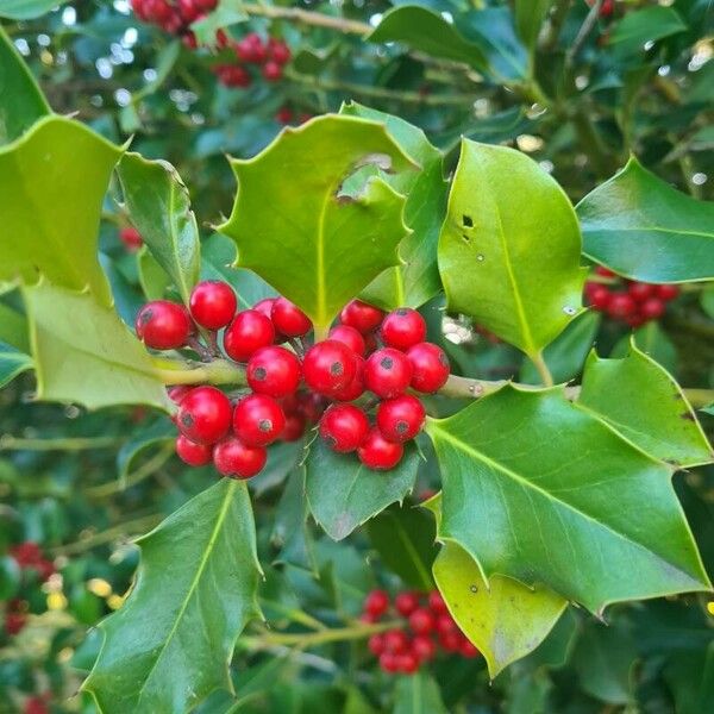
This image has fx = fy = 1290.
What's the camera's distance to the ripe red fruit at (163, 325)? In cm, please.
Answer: It's about 20.5 centimetres away.
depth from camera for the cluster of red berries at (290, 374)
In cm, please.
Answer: I'd say 20.3 centimetres.
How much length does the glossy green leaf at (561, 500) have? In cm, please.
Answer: Around 5.1 centimetres long.
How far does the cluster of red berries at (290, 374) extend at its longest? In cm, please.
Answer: Maybe 4.9 centimetres.
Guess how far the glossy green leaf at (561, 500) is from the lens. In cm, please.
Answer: 20.3 centimetres, roughly.
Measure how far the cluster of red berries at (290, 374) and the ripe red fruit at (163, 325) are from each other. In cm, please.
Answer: Straight line: 2.2 centimetres.
